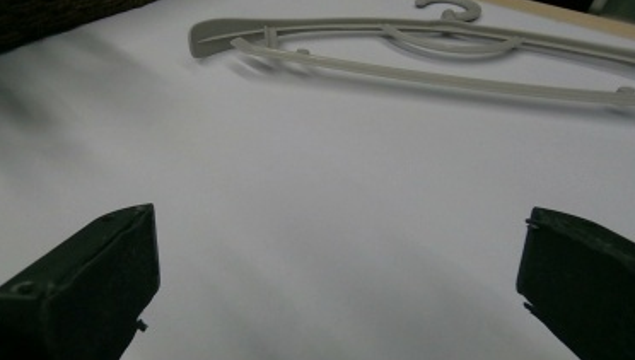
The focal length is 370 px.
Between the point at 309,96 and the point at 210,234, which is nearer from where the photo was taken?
the point at 210,234

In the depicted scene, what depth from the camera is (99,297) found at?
2.63 inches

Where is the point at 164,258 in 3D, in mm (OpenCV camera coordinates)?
(-77, 40, 183)

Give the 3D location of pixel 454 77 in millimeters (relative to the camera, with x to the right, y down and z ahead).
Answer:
(104, -78, 288)

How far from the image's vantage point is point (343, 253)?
18.7cm

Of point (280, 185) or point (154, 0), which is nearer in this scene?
point (280, 185)

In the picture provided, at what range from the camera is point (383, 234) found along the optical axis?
19.5 cm

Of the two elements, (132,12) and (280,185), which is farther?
(132,12)

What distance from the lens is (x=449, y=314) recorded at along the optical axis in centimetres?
16.5

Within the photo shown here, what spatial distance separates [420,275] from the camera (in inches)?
7.02

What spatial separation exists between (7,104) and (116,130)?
0.336ft

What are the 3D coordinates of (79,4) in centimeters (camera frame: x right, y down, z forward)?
(-23.2, -17.1, 35.1)

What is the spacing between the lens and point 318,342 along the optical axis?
0.512 ft

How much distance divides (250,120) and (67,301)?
0.689 ft

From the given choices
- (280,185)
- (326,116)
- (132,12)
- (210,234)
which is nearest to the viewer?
(210,234)

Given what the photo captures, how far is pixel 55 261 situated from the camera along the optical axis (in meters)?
0.07

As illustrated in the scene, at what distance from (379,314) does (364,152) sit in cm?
10.6

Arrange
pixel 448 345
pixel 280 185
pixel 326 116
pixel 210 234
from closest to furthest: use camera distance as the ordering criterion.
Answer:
pixel 448 345 < pixel 210 234 < pixel 280 185 < pixel 326 116

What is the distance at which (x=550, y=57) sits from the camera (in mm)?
319

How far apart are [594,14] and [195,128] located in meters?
1.67

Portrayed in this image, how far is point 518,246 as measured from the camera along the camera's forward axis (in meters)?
0.19

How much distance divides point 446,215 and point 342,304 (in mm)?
77
